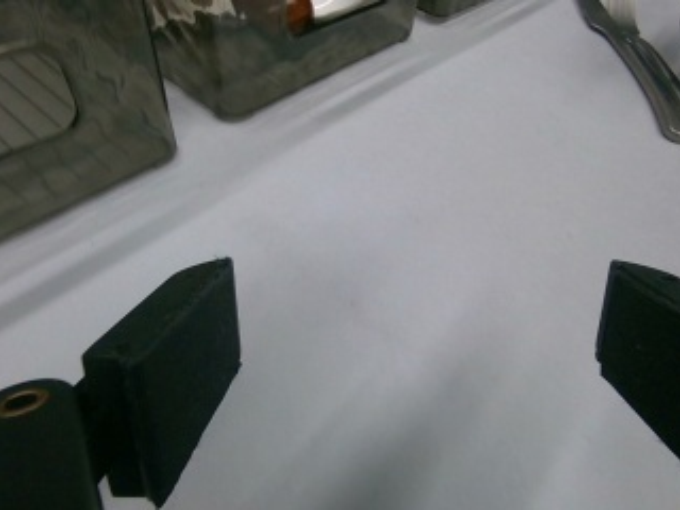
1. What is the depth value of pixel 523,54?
29.6cm
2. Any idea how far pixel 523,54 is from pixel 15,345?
31.2cm
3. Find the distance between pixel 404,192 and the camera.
20.3cm
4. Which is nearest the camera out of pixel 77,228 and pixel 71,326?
pixel 71,326
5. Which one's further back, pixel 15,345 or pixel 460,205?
pixel 460,205
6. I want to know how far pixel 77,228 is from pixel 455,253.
14.3cm
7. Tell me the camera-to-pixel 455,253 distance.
18.4cm
